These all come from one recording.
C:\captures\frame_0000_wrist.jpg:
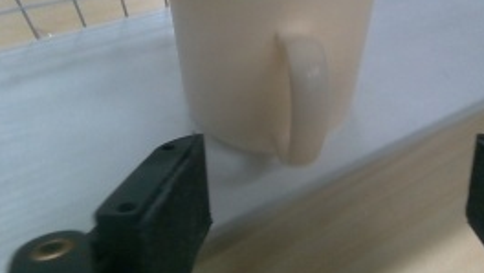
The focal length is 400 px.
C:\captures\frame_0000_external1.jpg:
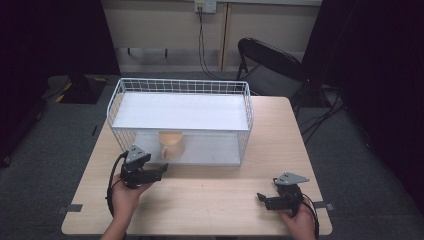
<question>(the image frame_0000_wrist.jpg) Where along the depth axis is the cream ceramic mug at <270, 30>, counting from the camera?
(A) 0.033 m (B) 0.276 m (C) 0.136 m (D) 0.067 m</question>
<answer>C</answer>
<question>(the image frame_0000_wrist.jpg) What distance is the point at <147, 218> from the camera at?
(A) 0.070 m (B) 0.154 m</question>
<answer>A</answer>
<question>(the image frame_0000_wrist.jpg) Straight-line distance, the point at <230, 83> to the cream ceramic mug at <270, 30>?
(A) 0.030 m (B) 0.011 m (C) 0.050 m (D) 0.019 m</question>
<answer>A</answer>
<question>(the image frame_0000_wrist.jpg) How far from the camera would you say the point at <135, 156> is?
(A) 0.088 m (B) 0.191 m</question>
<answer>B</answer>
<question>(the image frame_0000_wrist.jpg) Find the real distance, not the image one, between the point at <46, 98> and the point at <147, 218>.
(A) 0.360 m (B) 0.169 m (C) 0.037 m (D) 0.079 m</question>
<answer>B</answer>
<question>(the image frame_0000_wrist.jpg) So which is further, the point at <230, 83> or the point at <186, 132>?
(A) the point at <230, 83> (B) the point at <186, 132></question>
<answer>B</answer>
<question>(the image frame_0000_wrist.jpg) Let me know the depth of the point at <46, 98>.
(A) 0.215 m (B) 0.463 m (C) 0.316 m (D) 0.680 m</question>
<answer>A</answer>
